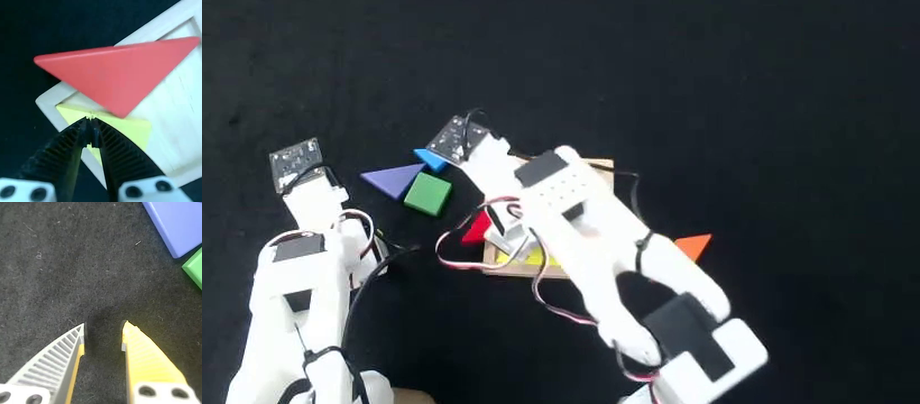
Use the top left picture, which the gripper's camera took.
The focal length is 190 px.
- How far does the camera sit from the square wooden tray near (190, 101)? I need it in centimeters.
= 13.8
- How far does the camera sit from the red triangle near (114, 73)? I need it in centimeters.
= 11.7
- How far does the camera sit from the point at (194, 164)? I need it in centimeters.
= 15.6
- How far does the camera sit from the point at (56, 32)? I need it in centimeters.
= 12.0
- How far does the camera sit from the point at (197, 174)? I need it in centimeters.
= 15.6
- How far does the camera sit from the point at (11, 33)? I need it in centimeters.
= 12.0
